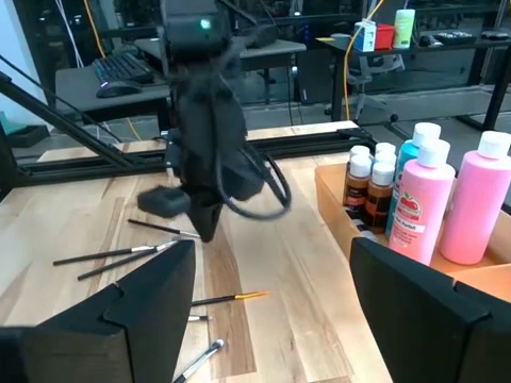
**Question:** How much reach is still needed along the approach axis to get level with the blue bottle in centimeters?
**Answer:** About 29.1 centimeters.

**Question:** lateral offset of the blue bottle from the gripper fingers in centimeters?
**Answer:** 19.3 centimeters to the right.

